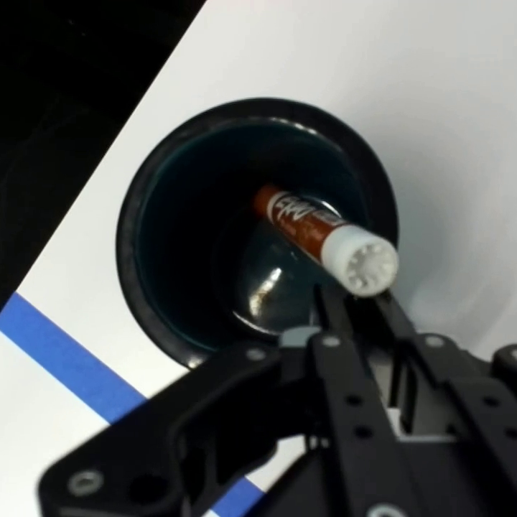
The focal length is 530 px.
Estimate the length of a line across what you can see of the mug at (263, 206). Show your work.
True span ≈ 10.3 cm
Edges: (135, 317), (352, 130)
Span in pixels = sqrt((352 - 135)^2 + (317 - 130)^2) = 286 px
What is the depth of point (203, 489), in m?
0.10
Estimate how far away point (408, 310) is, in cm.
26.0
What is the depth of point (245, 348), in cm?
12.1
